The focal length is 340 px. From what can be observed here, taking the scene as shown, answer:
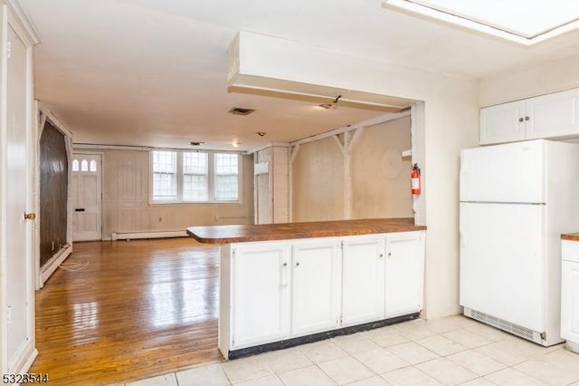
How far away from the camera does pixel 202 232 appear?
2.65 metres

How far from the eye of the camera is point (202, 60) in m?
3.06

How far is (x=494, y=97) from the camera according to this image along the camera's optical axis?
3498mm

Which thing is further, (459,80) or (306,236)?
(459,80)

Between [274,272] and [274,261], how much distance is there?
0.09m

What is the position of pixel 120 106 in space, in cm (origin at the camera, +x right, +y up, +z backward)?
(-233, 119, -470)

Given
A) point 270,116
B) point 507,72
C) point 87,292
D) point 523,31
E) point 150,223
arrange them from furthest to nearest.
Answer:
point 150,223 → point 270,116 → point 87,292 → point 507,72 → point 523,31

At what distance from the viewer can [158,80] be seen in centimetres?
359

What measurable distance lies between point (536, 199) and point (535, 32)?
1.32m

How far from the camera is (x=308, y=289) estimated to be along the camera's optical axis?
9.24ft

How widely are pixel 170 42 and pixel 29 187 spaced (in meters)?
1.52

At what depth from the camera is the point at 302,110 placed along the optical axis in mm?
5008

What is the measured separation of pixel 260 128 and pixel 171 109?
189 cm

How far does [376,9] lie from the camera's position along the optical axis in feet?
7.20

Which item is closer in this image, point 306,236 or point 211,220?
point 306,236

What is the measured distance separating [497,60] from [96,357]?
415cm

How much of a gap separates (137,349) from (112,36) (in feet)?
8.04

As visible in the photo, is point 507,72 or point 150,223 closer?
point 507,72

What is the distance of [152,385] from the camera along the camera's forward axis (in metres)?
2.21

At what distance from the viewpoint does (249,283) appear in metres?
2.59

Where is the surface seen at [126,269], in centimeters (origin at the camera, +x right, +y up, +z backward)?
(-265, -124, -554)

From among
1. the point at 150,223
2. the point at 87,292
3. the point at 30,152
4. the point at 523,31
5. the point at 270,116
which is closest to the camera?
the point at 523,31

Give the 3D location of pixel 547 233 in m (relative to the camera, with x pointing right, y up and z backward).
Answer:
(2.10, -0.33, -2.76)
